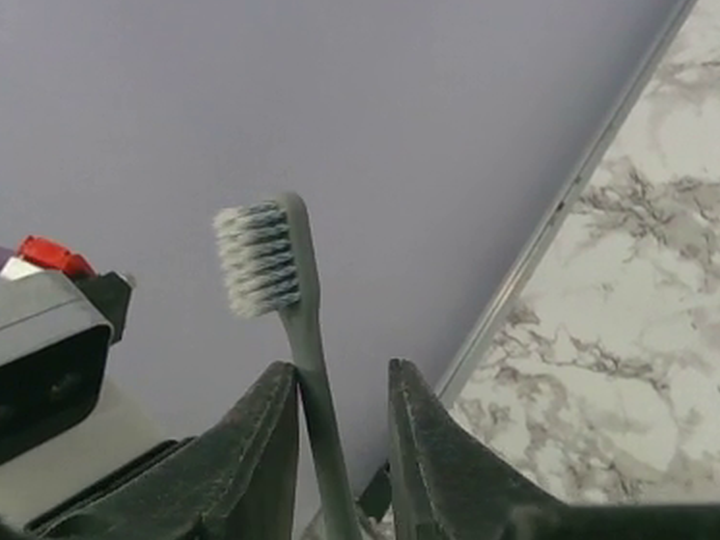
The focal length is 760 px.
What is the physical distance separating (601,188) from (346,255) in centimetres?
23.3

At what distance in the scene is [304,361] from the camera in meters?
0.15

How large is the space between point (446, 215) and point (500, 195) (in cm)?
6.1

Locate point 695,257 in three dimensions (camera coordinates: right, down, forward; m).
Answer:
(0.247, -0.009, 0.551)

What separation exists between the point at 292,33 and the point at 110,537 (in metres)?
0.58

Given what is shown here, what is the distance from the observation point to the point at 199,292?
0.63 metres

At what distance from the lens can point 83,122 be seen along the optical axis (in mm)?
564

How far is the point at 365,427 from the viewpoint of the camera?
72.8 centimetres

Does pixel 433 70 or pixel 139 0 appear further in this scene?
pixel 433 70

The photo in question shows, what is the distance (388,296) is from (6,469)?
20.64 inches

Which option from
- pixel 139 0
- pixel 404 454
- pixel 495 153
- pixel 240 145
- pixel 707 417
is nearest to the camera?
pixel 404 454

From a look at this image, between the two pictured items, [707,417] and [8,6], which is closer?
[707,417]

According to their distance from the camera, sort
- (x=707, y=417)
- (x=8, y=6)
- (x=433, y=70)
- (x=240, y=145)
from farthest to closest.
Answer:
(x=433, y=70), (x=240, y=145), (x=8, y=6), (x=707, y=417)

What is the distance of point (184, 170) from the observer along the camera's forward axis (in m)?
0.60

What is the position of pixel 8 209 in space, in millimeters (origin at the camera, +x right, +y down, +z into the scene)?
(-256, -44, 556)

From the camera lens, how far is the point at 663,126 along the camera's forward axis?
2.103ft

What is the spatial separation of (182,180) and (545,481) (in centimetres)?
36.3

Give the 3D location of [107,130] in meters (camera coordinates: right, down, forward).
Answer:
(-0.190, -0.105, 0.573)

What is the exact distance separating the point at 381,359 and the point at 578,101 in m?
0.32

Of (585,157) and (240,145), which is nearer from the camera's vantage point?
(240,145)

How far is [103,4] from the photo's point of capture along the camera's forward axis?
1.807ft

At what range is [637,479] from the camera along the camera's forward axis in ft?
1.63

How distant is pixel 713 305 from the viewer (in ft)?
1.70
